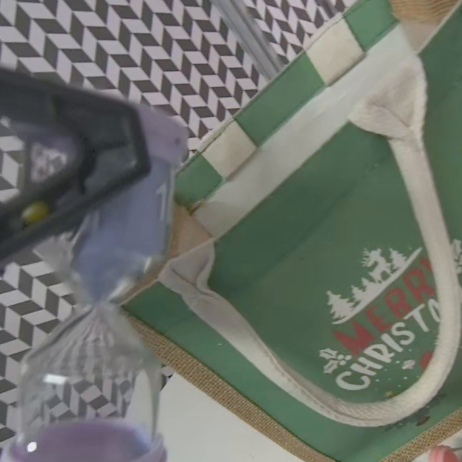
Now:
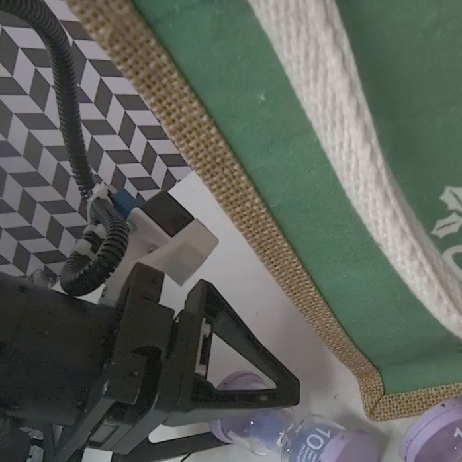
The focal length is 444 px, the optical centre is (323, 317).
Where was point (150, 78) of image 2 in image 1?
[166, 353]
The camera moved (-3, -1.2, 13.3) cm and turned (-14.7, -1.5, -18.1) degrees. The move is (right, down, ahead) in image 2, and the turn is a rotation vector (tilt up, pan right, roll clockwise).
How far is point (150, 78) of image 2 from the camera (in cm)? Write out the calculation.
Match in image 1: (166, 353)
Lens distortion: small, but non-square pixels can throw off triangulation
Depth by eye ≈ 12.1 cm
